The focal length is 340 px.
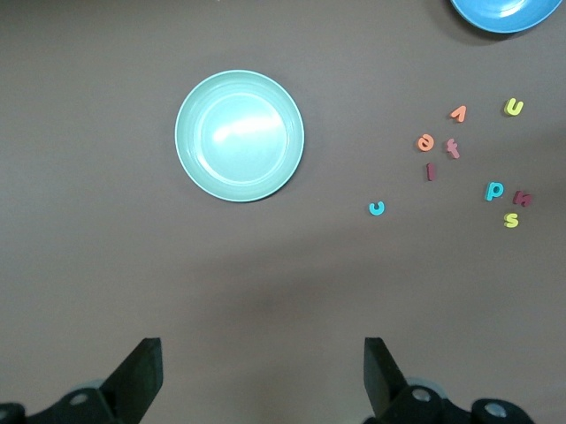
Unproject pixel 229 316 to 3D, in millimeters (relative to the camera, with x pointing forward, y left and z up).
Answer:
(586, 96, -173)

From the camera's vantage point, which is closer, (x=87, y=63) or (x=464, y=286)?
(x=87, y=63)

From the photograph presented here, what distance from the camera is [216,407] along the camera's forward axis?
60.8cm

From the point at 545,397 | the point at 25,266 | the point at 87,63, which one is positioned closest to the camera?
the point at 87,63

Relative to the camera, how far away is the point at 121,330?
1.917 feet

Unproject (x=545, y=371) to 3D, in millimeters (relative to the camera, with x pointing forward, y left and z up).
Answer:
(618, -471, -283)

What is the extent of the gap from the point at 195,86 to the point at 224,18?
11.7 centimetres

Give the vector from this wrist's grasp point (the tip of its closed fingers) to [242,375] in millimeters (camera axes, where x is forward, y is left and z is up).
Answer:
(437, 66, -220)

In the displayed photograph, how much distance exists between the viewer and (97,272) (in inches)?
22.42

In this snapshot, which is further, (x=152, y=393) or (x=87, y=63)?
(x=87, y=63)

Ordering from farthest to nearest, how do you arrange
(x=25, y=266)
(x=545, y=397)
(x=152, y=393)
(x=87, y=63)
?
1. (x=545, y=397)
2. (x=25, y=266)
3. (x=87, y=63)
4. (x=152, y=393)

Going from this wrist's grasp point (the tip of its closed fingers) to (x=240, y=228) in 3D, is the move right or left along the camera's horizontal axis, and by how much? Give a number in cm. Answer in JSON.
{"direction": "left", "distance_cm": 6.4}

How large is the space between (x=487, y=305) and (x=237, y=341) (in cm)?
44.3

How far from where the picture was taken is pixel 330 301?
1.930 feet

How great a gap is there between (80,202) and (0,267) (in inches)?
6.89

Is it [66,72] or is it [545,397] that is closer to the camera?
[66,72]

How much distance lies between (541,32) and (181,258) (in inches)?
26.91

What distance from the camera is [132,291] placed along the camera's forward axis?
0.58 metres

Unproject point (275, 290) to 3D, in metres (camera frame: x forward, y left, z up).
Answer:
(0.583, 0.017, -0.126)

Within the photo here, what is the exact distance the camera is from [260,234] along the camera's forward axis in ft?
1.87

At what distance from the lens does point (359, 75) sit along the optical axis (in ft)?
1.77

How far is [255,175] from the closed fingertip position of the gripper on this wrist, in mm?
407

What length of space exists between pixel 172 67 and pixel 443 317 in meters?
0.61

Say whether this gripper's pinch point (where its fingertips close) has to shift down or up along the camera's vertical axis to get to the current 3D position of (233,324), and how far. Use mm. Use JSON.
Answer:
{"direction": "down", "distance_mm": 125}

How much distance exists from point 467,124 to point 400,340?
0.38 meters

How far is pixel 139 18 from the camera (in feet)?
1.71

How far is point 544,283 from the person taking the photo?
1.955 feet
